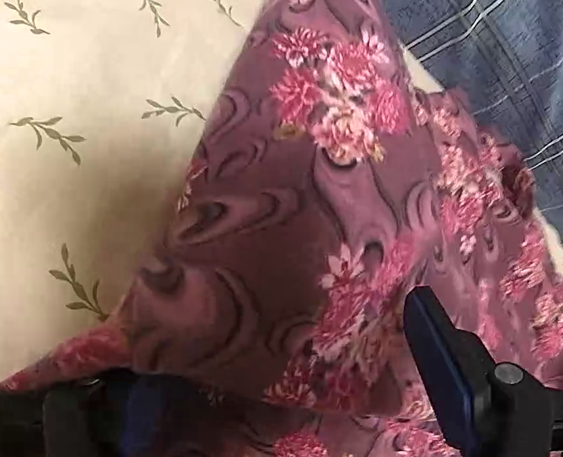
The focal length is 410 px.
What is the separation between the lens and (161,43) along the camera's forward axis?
150 mm

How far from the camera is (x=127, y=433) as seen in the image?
2.73 inches

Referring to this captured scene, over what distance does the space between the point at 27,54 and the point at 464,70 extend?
10.98 inches

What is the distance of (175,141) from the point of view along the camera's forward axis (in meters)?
0.144

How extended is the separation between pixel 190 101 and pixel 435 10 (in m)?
0.190

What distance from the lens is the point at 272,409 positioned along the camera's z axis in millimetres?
141

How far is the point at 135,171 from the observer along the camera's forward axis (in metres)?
0.132

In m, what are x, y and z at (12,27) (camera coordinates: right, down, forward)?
(-0.102, -0.071, 0.112)

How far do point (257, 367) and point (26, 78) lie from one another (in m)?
0.120

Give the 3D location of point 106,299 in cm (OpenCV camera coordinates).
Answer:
(-5.4, 2.3, 11.7)

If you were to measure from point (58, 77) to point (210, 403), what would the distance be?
0.125 metres

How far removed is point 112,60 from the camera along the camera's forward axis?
135 millimetres

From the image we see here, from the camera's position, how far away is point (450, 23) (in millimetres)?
237

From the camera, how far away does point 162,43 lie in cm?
15.0

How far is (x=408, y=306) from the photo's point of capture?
0.109m

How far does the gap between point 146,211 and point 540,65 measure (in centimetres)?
29.3

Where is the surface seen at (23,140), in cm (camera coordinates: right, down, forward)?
(-8.5, -2.6, 11.1)

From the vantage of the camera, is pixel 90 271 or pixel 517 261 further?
pixel 517 261

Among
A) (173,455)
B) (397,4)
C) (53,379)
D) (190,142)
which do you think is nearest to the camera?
(53,379)

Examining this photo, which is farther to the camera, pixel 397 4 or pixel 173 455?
pixel 397 4

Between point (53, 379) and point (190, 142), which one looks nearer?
point (53, 379)

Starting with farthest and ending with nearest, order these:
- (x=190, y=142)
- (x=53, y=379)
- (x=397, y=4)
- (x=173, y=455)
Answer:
1. (x=397, y=4)
2. (x=190, y=142)
3. (x=173, y=455)
4. (x=53, y=379)

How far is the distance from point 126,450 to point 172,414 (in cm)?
5.4
